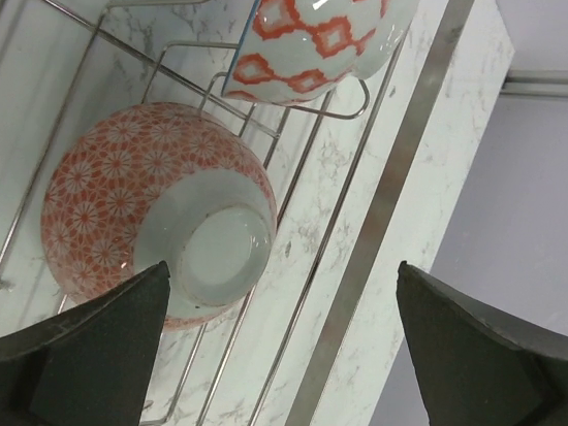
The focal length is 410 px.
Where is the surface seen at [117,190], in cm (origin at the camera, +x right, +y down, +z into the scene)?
(-6.4, -0.9, 15.5)

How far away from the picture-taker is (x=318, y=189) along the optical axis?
0.331 m

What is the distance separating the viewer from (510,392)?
7.4 centimetres

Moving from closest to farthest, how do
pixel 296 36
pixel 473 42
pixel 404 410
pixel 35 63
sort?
pixel 296 36
pixel 35 63
pixel 473 42
pixel 404 410

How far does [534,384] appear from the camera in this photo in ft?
0.219

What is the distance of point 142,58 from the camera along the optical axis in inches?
8.23

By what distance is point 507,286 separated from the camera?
525 millimetres

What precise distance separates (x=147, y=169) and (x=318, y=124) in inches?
6.96

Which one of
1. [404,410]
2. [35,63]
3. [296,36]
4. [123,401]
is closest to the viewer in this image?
[123,401]

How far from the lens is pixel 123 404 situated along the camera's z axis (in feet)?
0.355

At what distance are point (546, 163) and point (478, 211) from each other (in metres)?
0.105

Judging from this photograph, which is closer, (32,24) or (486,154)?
(32,24)

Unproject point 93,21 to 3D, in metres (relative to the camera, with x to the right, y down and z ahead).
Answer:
(-0.089, -0.090, 0.190)

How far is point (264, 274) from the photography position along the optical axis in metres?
0.314

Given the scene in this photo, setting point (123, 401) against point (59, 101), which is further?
point (59, 101)

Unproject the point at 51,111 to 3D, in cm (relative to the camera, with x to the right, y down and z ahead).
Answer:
(-10.8, -4.7, 18.7)

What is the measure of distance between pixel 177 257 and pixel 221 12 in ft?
0.503

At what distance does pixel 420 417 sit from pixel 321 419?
0.639 feet

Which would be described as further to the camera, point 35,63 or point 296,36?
point 35,63

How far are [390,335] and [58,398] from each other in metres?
0.469

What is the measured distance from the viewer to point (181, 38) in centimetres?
22.1

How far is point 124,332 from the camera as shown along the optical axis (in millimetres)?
109

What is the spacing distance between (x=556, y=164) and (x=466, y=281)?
193mm
